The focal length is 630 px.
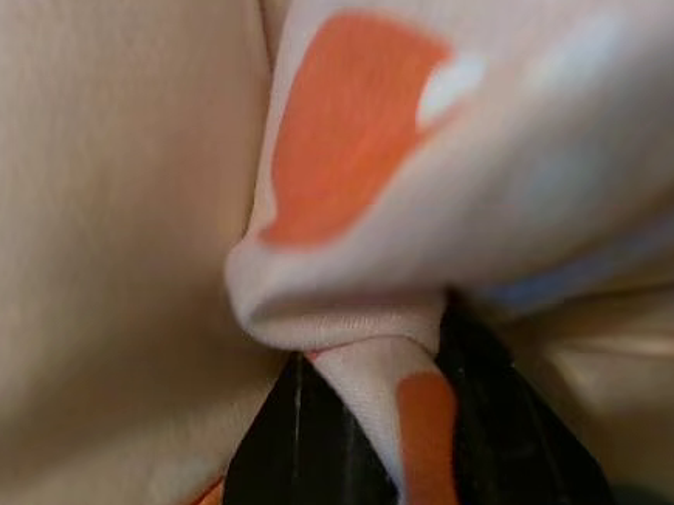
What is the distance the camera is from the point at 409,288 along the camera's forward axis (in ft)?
0.223

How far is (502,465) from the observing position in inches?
2.47

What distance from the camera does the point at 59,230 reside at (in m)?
0.061

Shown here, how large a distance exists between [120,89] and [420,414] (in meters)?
0.046

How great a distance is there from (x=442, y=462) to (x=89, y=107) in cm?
5.0

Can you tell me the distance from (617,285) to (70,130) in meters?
0.068

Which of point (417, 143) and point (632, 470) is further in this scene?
point (632, 470)

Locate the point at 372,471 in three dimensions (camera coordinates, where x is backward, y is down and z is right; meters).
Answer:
(-0.064, 0.022, 0.004)

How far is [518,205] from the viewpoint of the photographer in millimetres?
62

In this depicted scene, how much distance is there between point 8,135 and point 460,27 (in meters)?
0.045

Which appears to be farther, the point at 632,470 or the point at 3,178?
the point at 632,470

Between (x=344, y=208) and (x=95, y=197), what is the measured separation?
0.025m

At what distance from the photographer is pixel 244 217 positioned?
0.076m

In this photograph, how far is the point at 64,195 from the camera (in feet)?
0.201

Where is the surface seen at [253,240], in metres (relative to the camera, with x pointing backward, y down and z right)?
(-0.069, -0.001, -0.009)

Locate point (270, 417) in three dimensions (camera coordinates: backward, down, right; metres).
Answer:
(-0.066, 0.018, -0.007)

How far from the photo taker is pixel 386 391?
0.065 meters

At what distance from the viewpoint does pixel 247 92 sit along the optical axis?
76 millimetres

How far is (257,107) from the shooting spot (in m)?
0.077

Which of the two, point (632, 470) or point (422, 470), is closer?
point (422, 470)
